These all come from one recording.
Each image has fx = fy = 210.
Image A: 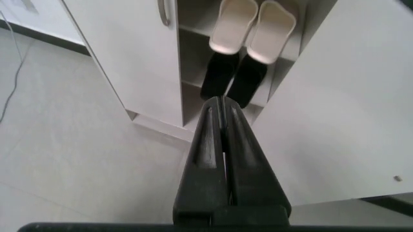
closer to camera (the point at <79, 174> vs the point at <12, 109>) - The point at <79, 174>.
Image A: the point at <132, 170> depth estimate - 100.8 cm.
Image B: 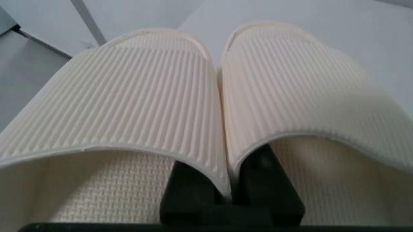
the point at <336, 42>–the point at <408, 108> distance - 13.1 cm.
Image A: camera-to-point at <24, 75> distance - 123.0 cm.
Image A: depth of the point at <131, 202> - 95.1 cm.
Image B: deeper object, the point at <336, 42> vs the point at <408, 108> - The point at <336, 42>.
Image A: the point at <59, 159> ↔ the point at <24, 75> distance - 60.7 cm.
